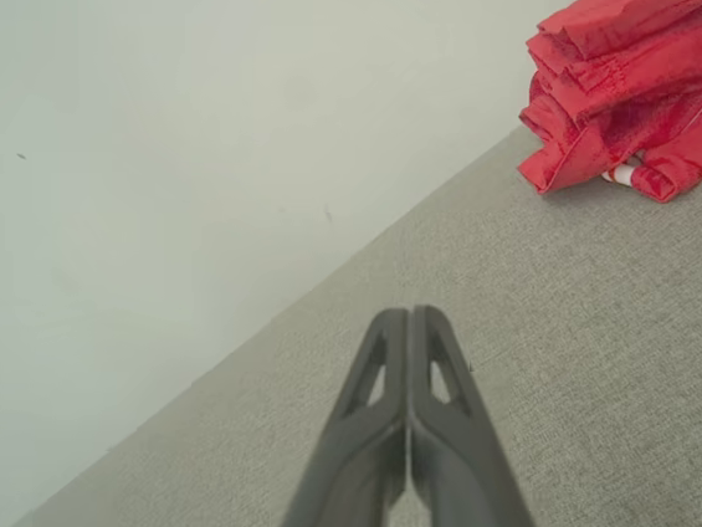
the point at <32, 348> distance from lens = 30.1 inches
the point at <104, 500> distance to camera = 19.0 inches
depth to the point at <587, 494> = 7.6 inches
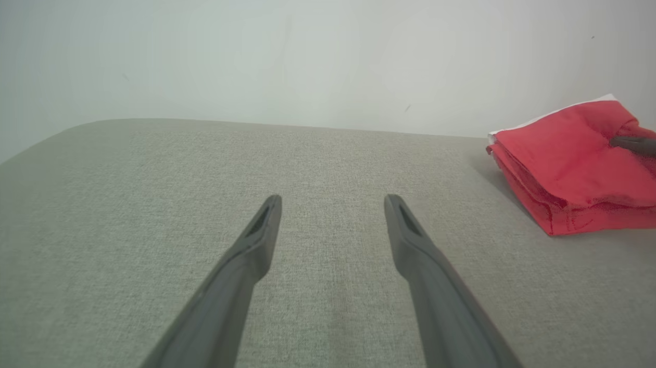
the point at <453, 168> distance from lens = 12.8 inches
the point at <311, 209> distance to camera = 9.0 inches
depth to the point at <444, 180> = 11.6 inches
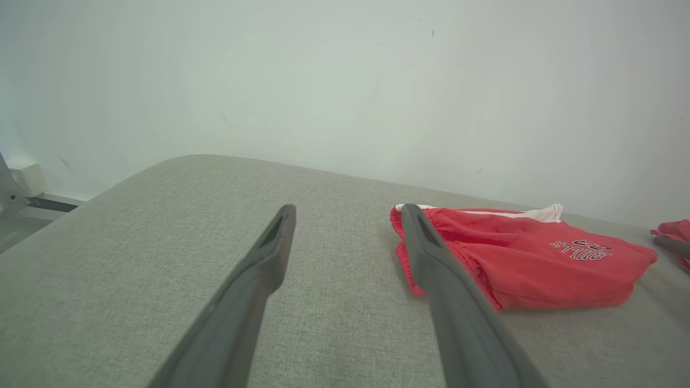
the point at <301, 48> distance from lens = 19.7 inches
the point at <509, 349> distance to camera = 2.1 inches
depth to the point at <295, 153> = 23.5 inches
